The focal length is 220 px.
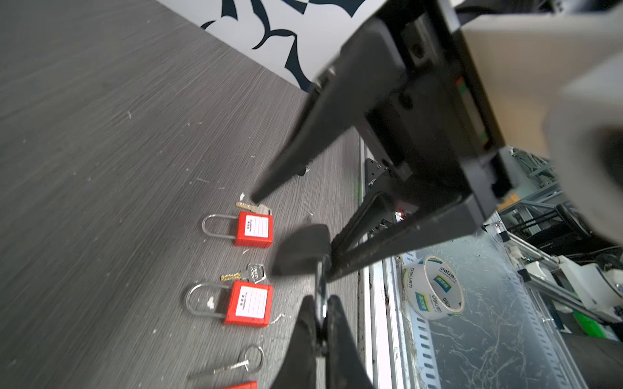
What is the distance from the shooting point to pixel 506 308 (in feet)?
1.575

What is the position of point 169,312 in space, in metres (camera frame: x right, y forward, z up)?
(-0.149, 0.216, -0.117)

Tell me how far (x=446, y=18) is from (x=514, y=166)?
0.070 metres

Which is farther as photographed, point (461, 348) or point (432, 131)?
point (461, 348)

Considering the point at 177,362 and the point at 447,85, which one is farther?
the point at 177,362

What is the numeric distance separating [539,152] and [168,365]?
29.4cm

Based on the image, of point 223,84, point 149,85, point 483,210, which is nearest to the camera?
point 483,210

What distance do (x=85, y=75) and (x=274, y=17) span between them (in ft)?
1.353

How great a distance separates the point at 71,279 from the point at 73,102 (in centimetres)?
22.3

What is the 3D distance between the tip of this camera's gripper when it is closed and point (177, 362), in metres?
0.195

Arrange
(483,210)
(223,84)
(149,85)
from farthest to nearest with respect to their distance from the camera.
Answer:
(223,84)
(149,85)
(483,210)

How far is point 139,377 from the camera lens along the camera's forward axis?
184 millimetres

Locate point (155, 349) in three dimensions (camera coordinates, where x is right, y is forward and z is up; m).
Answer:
(-0.149, 0.197, -0.139)

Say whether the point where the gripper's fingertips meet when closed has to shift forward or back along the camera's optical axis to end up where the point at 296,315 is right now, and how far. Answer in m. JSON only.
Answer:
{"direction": "forward", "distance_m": 0.176}

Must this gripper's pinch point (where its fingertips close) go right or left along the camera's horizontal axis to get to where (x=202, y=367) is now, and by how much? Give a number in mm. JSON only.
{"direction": "left", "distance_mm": 110}

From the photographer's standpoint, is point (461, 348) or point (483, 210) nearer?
point (483, 210)

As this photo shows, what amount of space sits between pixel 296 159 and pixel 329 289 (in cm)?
27.3

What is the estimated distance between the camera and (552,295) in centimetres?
60.1

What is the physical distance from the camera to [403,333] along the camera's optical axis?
32.5 centimetres

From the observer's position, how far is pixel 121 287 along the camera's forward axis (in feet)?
0.684

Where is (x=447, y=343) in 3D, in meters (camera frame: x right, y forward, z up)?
(0.207, 0.353, -0.239)

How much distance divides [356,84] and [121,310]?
271 mm

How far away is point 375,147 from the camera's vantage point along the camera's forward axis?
0.138 metres

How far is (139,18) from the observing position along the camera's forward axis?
437mm

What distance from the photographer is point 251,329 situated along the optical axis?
0.240m

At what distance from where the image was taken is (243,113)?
1.415 ft

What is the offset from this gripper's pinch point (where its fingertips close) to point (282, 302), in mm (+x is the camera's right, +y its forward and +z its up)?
(-46, 177, -85)
